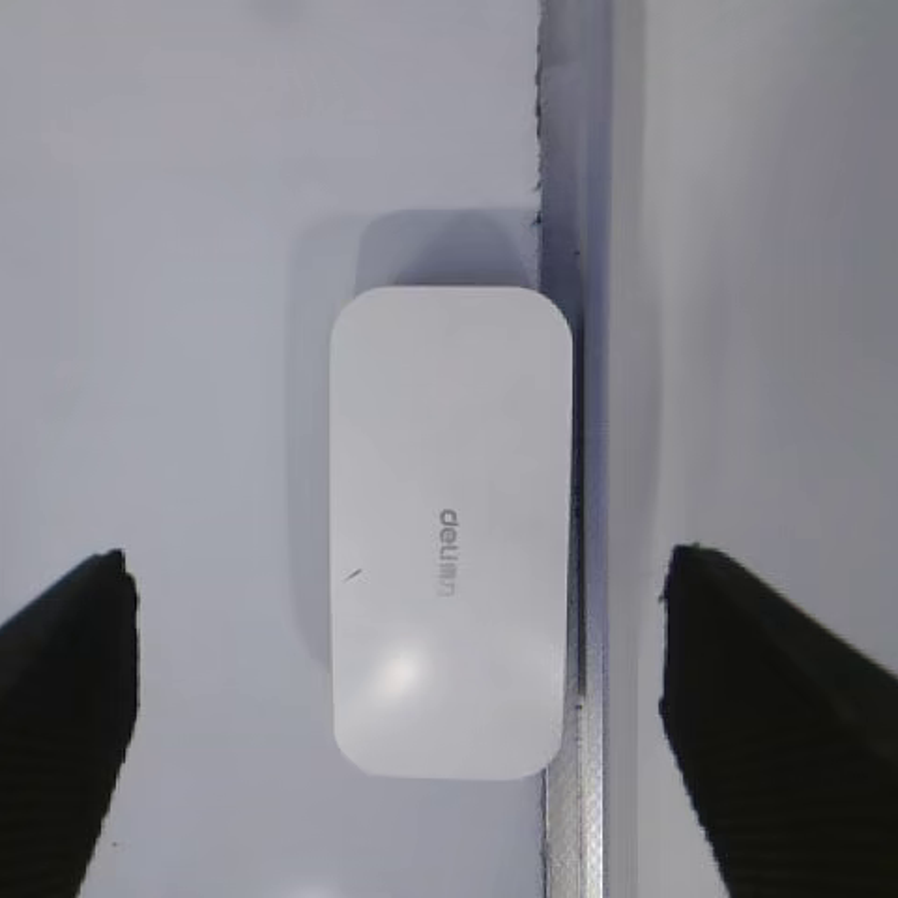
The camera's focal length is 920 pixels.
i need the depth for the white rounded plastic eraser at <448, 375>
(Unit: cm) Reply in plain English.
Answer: The white rounded plastic eraser at <448, 375> is at a depth of 24.5cm.
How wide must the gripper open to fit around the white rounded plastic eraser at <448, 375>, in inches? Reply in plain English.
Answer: A gripper closing on the white rounded plastic eraser at <448, 375> needs an opening of about 2.5in.
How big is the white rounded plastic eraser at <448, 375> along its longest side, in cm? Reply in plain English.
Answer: In real life, the white rounded plastic eraser at <448, 375> is about 14.0cm long.
